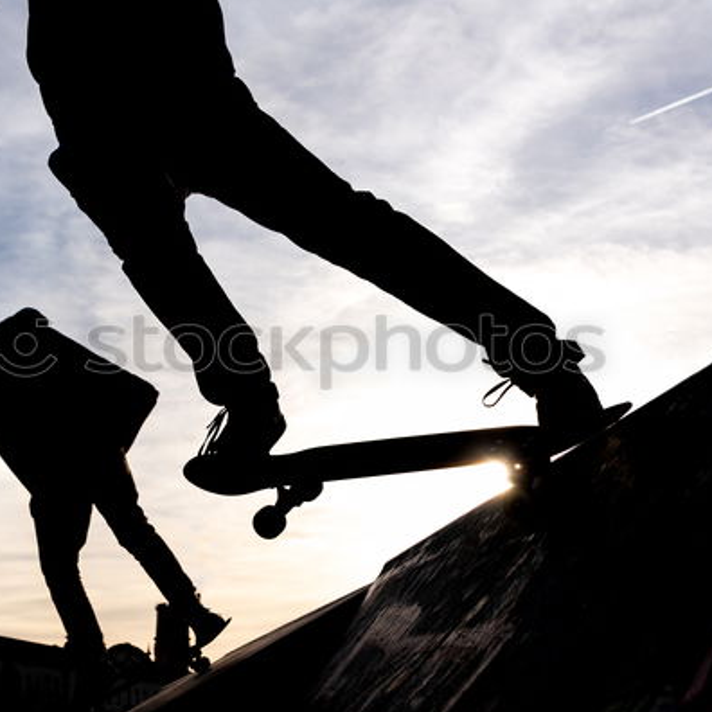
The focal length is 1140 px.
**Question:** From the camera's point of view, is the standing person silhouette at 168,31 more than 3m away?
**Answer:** no

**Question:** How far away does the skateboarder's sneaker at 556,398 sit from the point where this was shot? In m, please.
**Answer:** 1.99m

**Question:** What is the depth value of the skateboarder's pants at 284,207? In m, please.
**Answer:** 1.92m

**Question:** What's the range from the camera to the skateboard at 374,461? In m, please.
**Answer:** 2.06m

